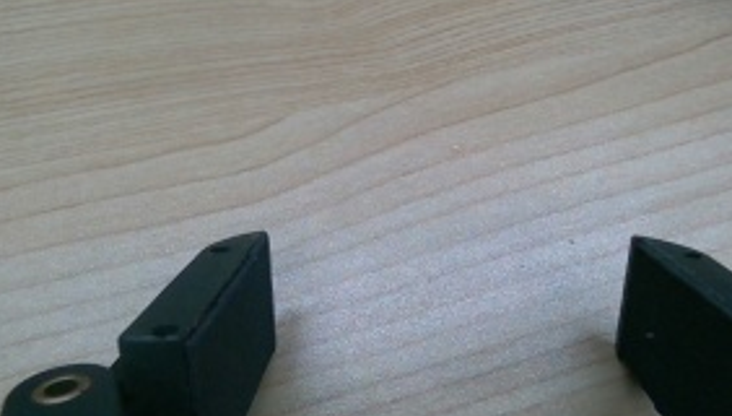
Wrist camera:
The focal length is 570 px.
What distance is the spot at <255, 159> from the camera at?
13.4 cm

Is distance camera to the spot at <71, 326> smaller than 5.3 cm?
no

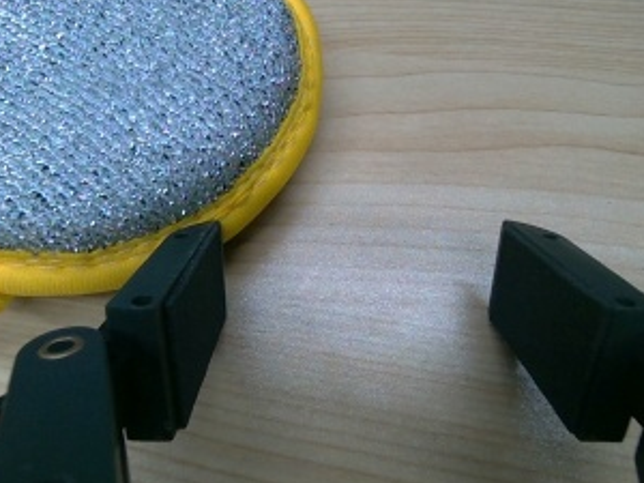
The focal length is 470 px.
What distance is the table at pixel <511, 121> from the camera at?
13.5 cm

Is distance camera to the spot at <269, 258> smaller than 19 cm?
yes

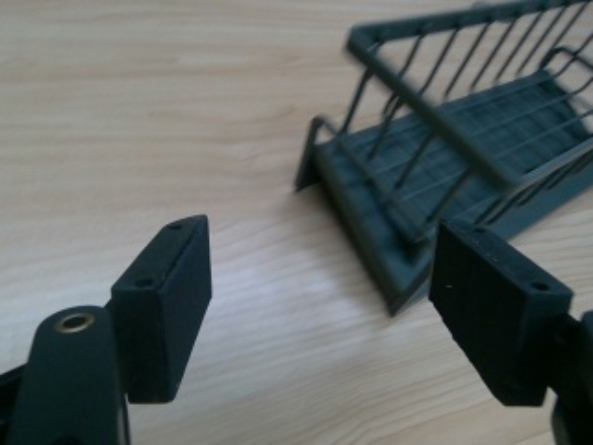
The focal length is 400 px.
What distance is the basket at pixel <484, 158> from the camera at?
15.6 cm

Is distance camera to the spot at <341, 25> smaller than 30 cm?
no

